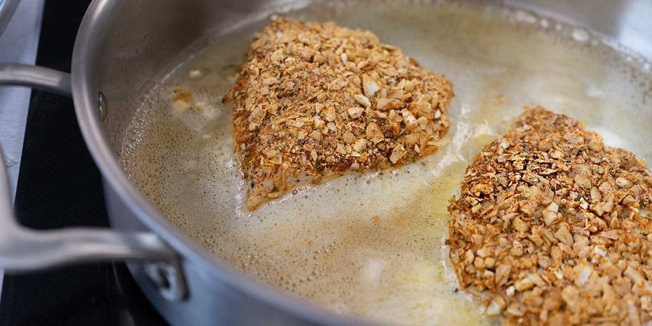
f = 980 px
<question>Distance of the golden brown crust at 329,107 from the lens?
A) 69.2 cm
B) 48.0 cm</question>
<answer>B</answer>
